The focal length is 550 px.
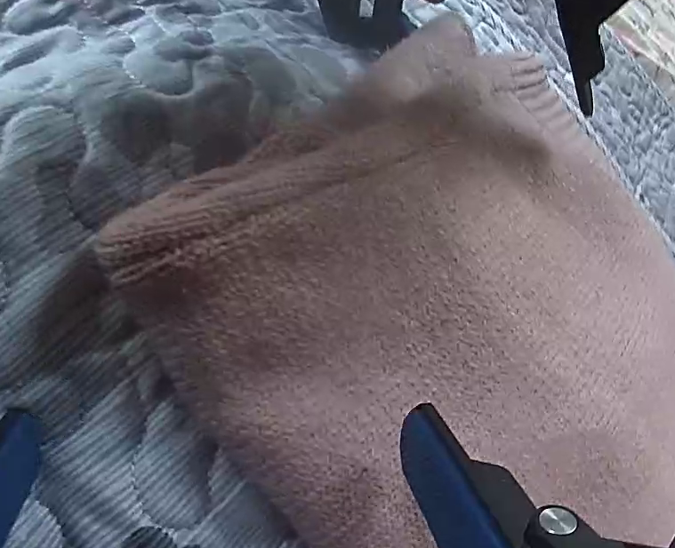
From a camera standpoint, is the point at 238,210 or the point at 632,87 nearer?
the point at 238,210

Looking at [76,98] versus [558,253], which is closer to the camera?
[76,98]

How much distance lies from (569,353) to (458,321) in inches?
2.18

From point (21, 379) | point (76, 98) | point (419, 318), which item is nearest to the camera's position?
point (21, 379)

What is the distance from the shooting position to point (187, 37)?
16.9 centimetres

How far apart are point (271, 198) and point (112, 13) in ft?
0.286

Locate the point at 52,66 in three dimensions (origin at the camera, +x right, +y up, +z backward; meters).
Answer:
(-0.082, 0.062, -0.137)

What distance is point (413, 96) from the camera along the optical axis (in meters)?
0.209

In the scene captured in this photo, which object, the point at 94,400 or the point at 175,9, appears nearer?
the point at 94,400

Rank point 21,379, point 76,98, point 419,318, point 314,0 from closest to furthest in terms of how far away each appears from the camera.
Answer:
1. point 21,379
2. point 76,98
3. point 419,318
4. point 314,0

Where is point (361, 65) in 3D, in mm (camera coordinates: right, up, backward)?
(13, 86, -218)

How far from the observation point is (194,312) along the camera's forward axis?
12.6 cm

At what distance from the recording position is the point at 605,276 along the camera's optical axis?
22.9 cm

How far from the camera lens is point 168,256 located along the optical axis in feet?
0.417

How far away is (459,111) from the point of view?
0.221 m

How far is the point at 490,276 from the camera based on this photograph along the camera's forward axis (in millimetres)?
186

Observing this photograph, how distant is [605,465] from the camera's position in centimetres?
17.3

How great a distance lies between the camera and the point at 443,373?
0.161m

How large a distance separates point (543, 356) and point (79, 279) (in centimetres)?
15.2

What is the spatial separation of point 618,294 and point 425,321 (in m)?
0.122

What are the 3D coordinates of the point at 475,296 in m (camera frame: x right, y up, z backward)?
(0.046, -0.007, -0.178)

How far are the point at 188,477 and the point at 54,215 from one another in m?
0.070

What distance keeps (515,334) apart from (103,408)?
0.133 meters
